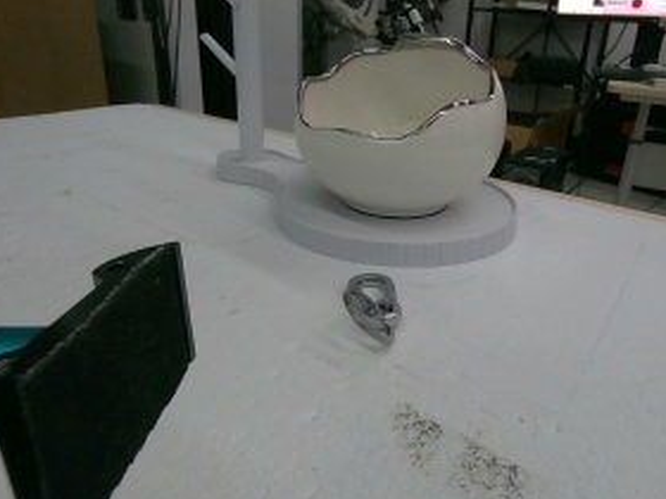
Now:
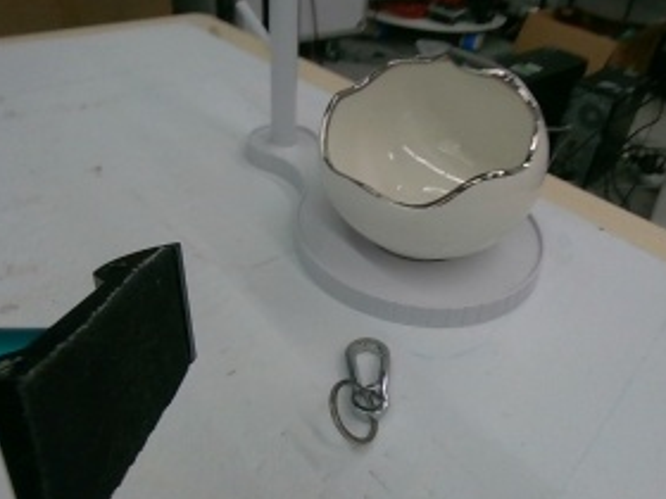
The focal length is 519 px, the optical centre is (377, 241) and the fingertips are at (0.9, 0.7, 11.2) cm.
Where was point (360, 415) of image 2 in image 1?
[376, 324]
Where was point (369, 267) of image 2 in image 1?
[358, 225]
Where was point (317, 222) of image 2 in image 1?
[300, 203]
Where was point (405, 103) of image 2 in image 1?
[368, 90]
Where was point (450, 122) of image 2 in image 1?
[411, 91]
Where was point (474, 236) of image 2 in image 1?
[453, 170]
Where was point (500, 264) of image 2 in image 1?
[481, 212]
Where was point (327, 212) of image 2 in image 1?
[306, 195]
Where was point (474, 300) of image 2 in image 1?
[464, 236]
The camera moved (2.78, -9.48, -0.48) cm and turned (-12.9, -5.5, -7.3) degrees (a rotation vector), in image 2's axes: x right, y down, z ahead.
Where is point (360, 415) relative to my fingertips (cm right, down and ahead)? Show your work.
Same point in image 1: (376, 324)
Lens distortion: small
Corrected for the turn = (376, 324) rotated by (12.9, 5.5, 7.3) degrees = (423, 209)
Parallax in y = 209 - 415 = -206 px
Pixels from centre = 209 - 241 = -32 px
Depth = (focal length × move down - pixels from centre × move ahead) / parallax = (519 × (-9.48) - (-32) × (-0.48)) / (-206) = (-4920.12 - 15.36) / (-206) = -4935.48 / (-206) = 24.0 cm
Right of the camera = (x - centre x) × depth / focal length = (360 - 377) × 24.0 / 519 = -0.8 cm
Down from the camera = (y - centre y) × depth / focal length = (415 - 241) × 24.0 / 519 = 8.0 cm
Offset = (right, down, depth) - fingertips = (-0.8, 8.0, 24.0) - (0.9, 0.7, 11.2) = (-1.7, 7.3, 12.8) cm
Between the fingers? no
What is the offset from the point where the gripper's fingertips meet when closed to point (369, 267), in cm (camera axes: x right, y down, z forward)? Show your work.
Same point in image 1: (358, 225)
Lens distortion: small
Corrected for the turn = (358, 225) rotated by (12.9, 5.5, 7.3) degrees = (418, 106)
Parallax in y = 106 - 267 = -161 px
Pixels from centre = 106 - 241 = -135 px
Depth = (focal length × move down - pixels from centre × move ahead) / parallax = (519 × (-9.48) - (-135) × (-0.48)) / (-161) = (-4920.12 - 64.8) / (-161) = -4984.92 / (-161) = 31.0 cm
Right of the camera = (x - centre x) × depth / focal length = (369 - 377) × 31.0 / 519 = -0.5 cm
Down from the camera = (y - centre y) × depth / focal length = (267 - 241) × 31.0 / 519 = 1.6 cm
Offset = (right, down, depth) - fingertips = (-0.5, 1.6, 31.0) - (0.9, 0.7, 11.2) = (-1.4, 0.9, 19.8) cm
Between the fingers? no
